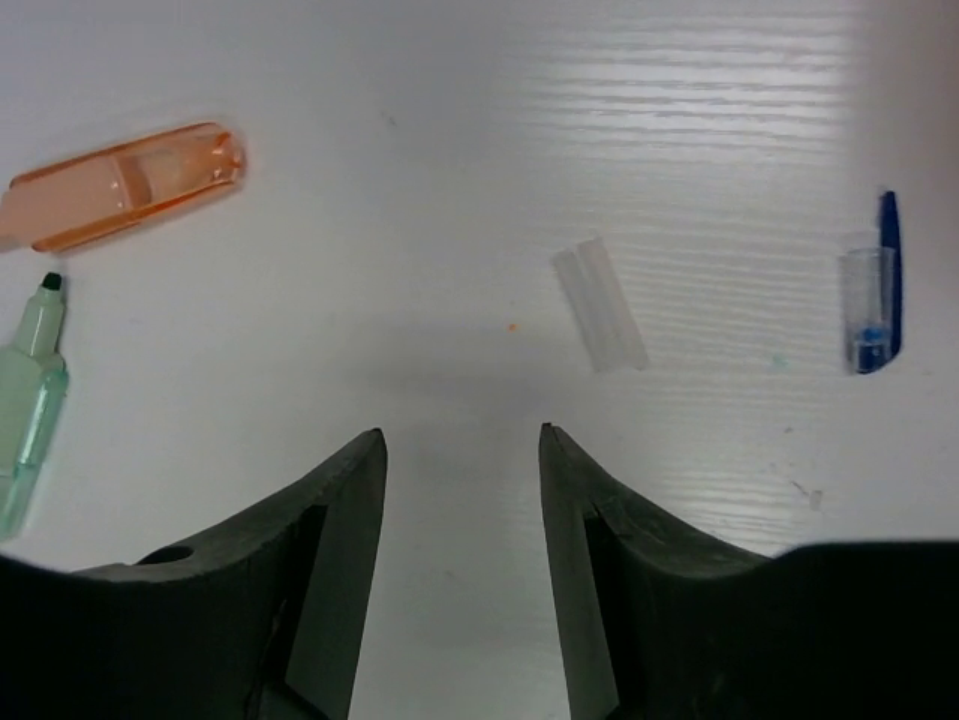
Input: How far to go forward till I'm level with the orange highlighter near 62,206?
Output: 0.085m.
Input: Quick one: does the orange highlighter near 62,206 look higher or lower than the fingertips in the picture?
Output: Higher.
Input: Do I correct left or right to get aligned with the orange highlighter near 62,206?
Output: Left.
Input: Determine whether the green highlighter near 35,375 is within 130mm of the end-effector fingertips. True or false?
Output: False
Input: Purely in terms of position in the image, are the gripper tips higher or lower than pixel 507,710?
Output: Higher.
